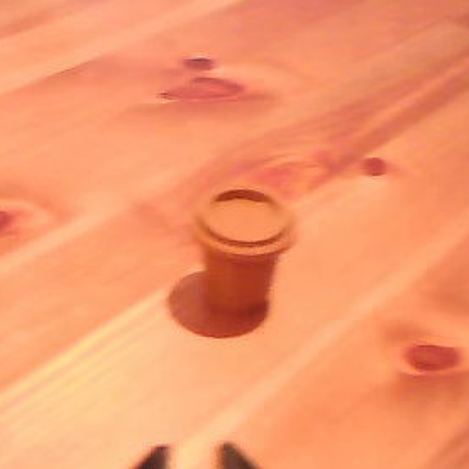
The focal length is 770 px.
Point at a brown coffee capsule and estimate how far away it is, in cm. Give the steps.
Position in the image: (244, 226)
Endpoints: (236, 186), (258, 306)
Apparent size = √((258 - 236)² + (306 - 186)²) = 122 px
Actual size ≈ 3.5 cm
Distance from the camera = focal length × actual size / apparent size = 770 × 3.5 / 122 = 22.1 cm
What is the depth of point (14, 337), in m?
0.217
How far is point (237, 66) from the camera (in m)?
0.351
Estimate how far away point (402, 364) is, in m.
0.211
